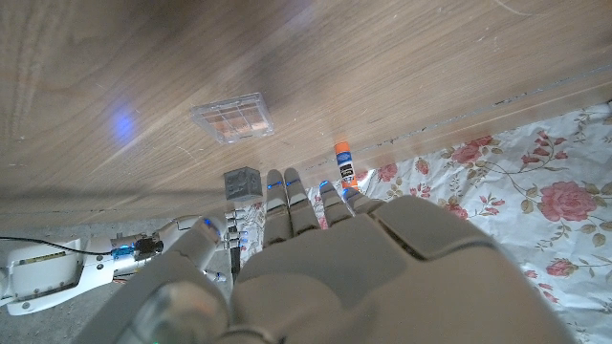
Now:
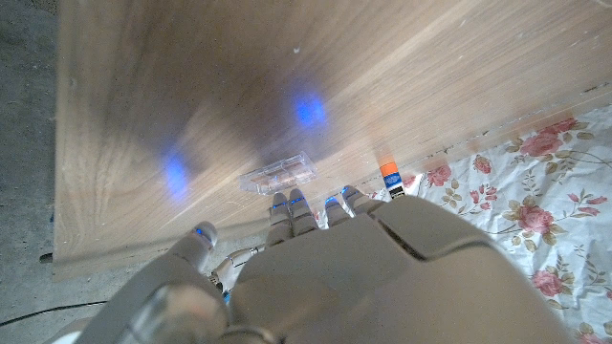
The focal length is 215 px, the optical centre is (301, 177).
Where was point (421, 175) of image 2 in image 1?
[372, 170]
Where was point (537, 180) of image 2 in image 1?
[461, 183]
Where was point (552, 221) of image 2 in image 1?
[466, 217]
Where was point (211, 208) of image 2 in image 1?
[159, 153]
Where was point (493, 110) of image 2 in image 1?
[428, 99]
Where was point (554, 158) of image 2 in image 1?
[474, 166]
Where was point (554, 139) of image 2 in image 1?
[476, 150]
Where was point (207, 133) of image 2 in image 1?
[158, 24]
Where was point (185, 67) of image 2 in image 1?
out of view
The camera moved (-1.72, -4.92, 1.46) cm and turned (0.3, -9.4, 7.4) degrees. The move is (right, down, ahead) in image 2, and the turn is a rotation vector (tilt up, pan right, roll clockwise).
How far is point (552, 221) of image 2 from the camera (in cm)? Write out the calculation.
In image 1: (466, 217)
Lens distortion: small
Without the rotation = (466, 217) rotated by (-0.3, 9.4, -7.4) degrees = (536, 197)
Shift in y = 197 - 221 = -24 px
Pixels from centre = 197 - 177 = 20 px
Depth = (focal length × move down - pixels from centre × move ahead) / shift = (215 × (-4.92) - 20 × 1.46) / (-24) = (-1057.8 - 29.2) / (-24) = -1087 / (-24) = 45.3 cm
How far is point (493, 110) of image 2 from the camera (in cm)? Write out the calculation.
In image 1: (428, 99)
Lens distortion: small, but non-square pixels can throw off triangulation
Estimated depth ≈ 24.7 cm
